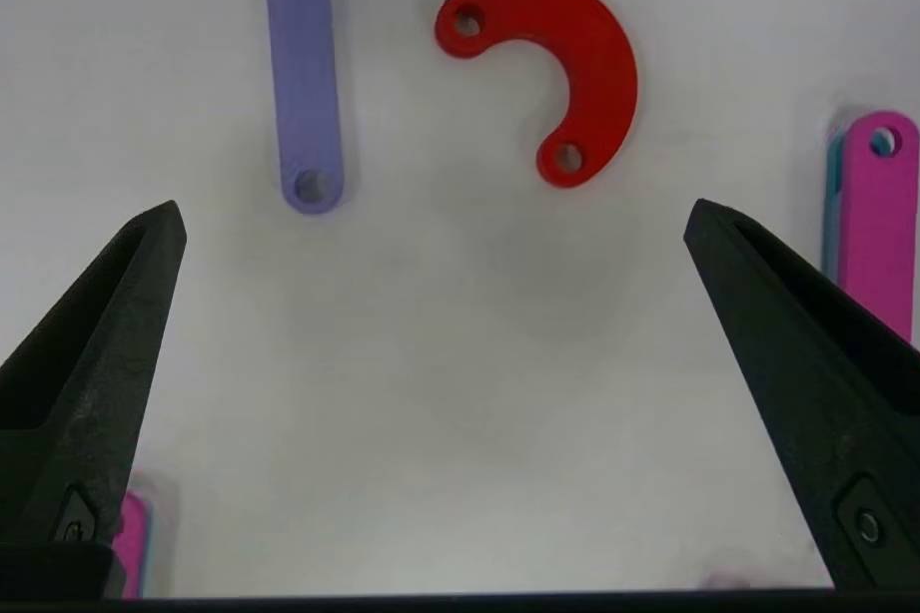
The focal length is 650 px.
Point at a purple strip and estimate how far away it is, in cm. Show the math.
Position in the image: (304, 64)
Endpoints: (272, 68), (335, 63)
Span in pixels = √((335 − 272)² + (68 − 63)²) = 63 px
Physical span ≈ 1.9 cm
Distance from the camera = focal length × physical span / span in pixels = 650 × 1.9 / 63 = 19.6 cm
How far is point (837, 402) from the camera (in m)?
0.080
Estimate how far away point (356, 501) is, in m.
0.199
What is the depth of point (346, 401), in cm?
19.9
